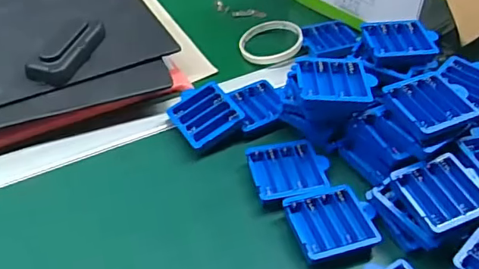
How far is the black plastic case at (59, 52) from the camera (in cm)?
58.7
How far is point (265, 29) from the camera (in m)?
0.682
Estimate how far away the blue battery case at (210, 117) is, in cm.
56.6
